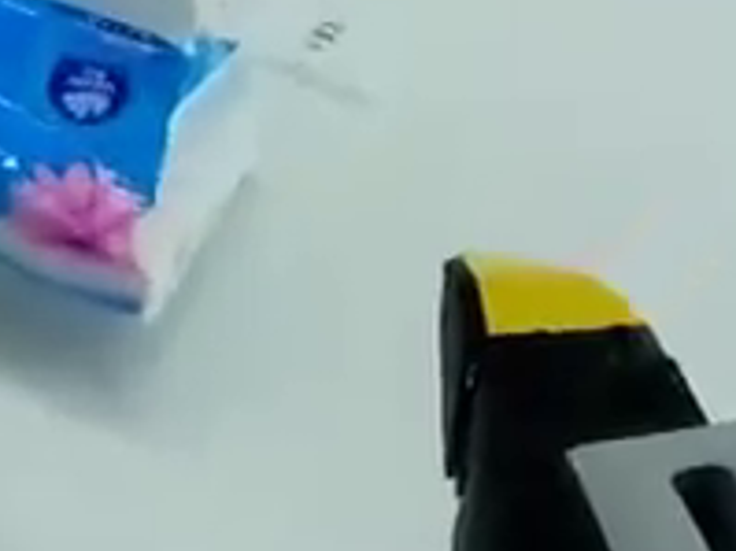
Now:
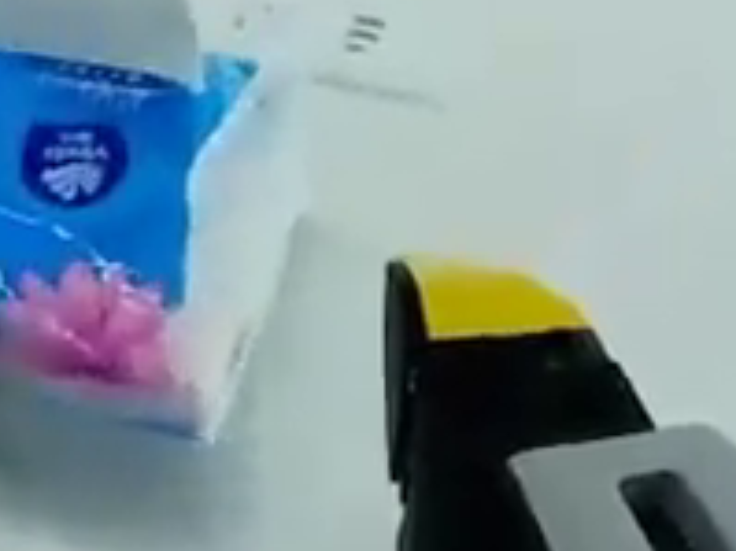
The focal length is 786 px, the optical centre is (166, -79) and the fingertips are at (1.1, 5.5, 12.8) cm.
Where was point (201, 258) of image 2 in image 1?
[169, 182]
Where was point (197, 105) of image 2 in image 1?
[187, 65]
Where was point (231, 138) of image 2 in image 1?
[206, 96]
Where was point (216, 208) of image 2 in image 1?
[186, 147]
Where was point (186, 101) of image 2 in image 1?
[179, 61]
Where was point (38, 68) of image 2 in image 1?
[73, 17]
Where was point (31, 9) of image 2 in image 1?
out of view
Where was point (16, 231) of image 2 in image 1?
[37, 133]
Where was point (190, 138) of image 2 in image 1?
[177, 89]
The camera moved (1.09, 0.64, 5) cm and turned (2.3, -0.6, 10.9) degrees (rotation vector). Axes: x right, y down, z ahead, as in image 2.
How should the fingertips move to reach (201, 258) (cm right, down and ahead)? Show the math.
Same point in image 1: (169, 182)
Lens distortion: too large to triangulate
Depth by eye ≈ 13.8 cm
Right of the camera ≈ 0.7 cm
Down from the camera ≈ 6.4 cm
From the fingertips = (right, down, depth) - fingertips = (0.7, 6.4, 13.8) - (1.1, 5.5, 12.8) = (-0.4, 0.9, 1.0) cm
Between the fingers? maybe
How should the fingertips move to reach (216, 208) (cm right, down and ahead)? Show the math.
Same point in image 1: (186, 147)
Lens distortion: too large to triangulate
Depth by eye ≈ 14.7 cm
Right of the camera ≈ 1.0 cm
Down from the camera ≈ 5.7 cm
From the fingertips = (right, down, depth) - fingertips = (1.0, 5.7, 14.7) - (1.1, 5.5, 12.8) = (-0.1, 0.2, 1.9) cm
Between the fingers? no
